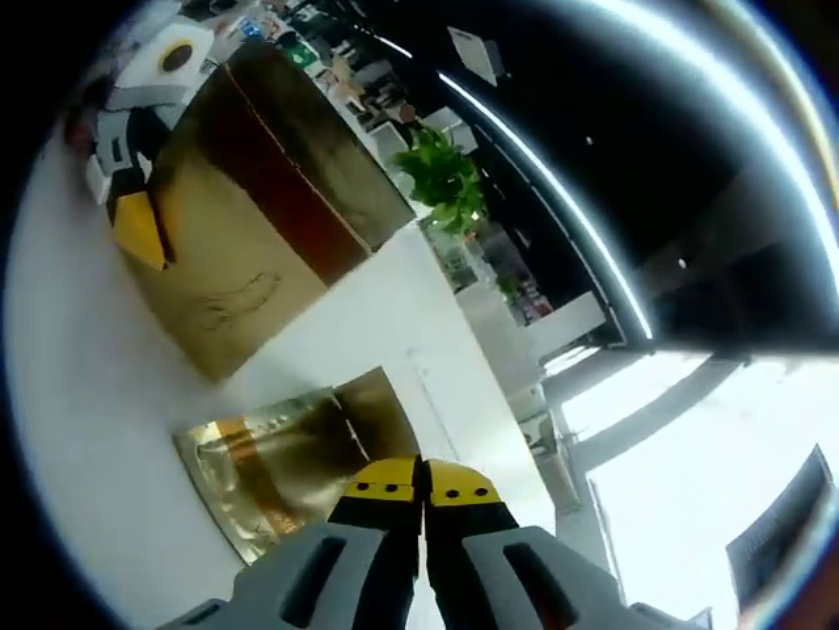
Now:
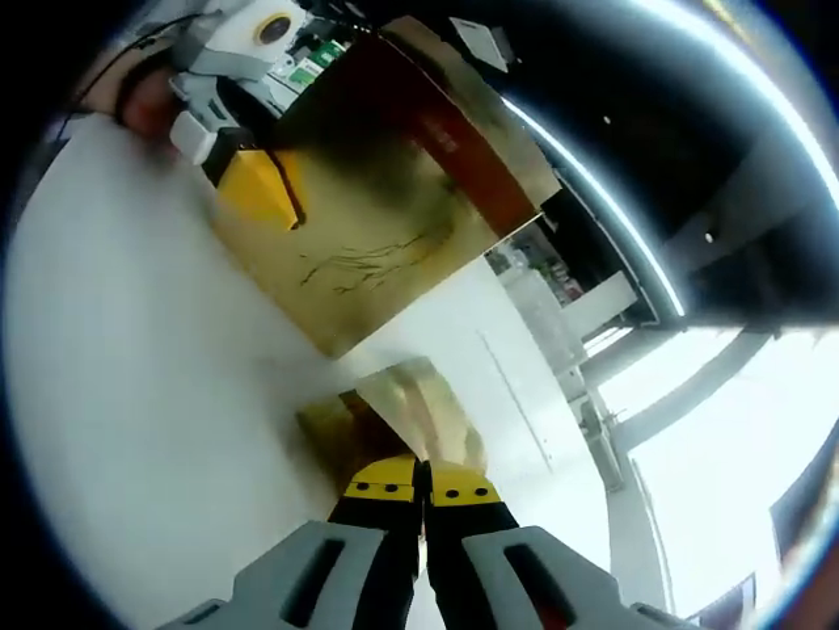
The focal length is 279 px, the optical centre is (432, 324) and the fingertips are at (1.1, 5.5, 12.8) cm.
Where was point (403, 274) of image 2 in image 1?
[257, 313]
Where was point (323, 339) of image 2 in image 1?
[208, 367]
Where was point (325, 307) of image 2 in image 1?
[204, 340]
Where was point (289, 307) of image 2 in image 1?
[180, 337]
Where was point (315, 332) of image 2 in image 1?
[201, 361]
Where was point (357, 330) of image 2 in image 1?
[234, 359]
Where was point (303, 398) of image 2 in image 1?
[186, 423]
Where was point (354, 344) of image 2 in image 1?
[232, 373]
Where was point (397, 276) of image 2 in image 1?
[252, 314]
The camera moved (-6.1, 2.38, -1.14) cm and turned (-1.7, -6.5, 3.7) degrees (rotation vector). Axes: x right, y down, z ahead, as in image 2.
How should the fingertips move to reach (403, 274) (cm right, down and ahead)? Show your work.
Same point in image 1: (257, 313)
Lens distortion: too large to triangulate
Depth ≈ 13.6 cm
Right of the camera = (x - centre x) * depth / focal length = (403 - 432) * 13.6 / 279 = -1.4 cm
Down from the camera = (y - centre y) * depth / focal length = (274 - 324) * 13.6 / 279 = -2.4 cm
Offset = (right, down, depth) - fingertips = (-1.4, -2.4, 13.6) - (1.1, 5.5, 12.8) = (-2.5, -7.9, 0.8) cm
Would closing now pinch that exact spot? no
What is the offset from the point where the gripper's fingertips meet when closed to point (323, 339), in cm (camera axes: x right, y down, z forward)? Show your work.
Same point in image 1: (208, 367)
Lens distortion: too large to triangulate
Depth ≈ 16.3 cm
Right of the camera ≈ -6.8 cm
Down from the camera ≈ 0.9 cm
Offset = (right, down, depth) - fingertips = (-6.8, 0.9, 16.3) - (1.1, 5.5, 12.8) = (-7.9, -4.6, 3.5) cm
Would closing now pinch that exact spot? no
